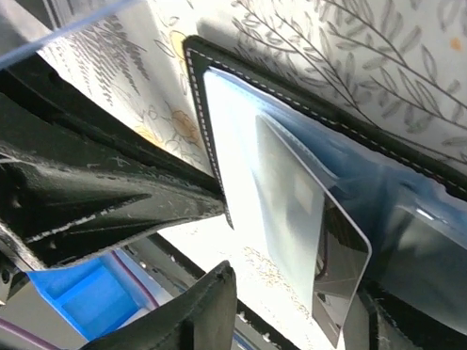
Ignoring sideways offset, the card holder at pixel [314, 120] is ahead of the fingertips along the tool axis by 0.008 m.
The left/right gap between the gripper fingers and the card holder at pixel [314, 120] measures 0.007 m right.
